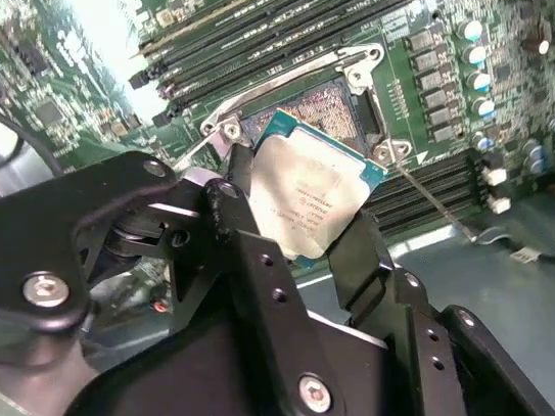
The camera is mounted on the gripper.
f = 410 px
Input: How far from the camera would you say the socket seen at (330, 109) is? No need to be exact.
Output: 0.22 meters
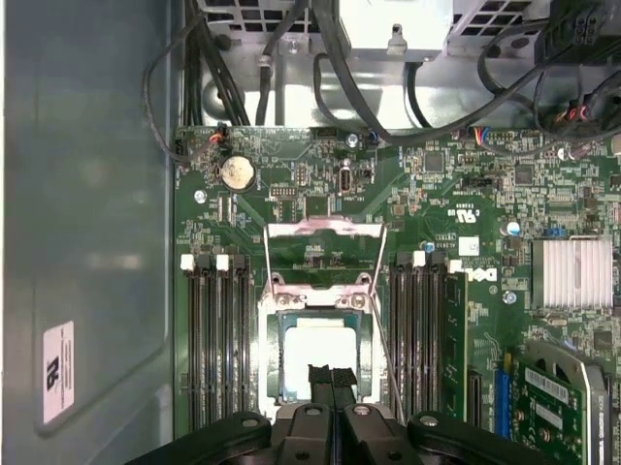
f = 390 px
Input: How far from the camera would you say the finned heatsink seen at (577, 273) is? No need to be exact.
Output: 0.24 meters
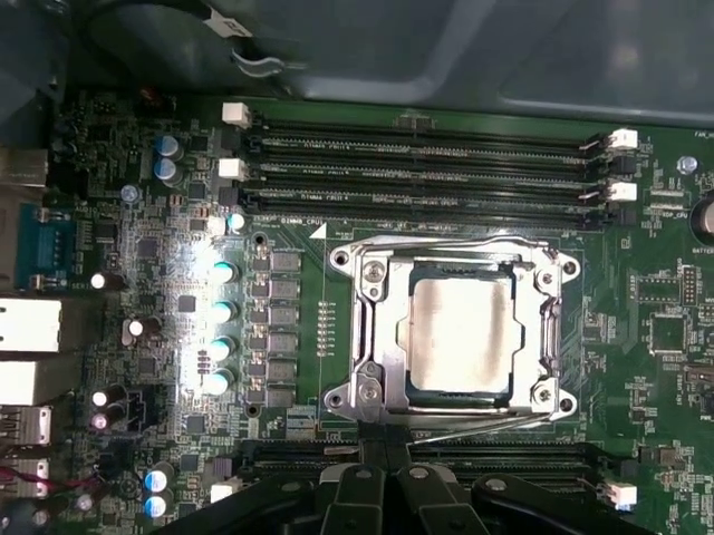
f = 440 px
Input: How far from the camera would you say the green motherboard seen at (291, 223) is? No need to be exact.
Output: 0.18 meters
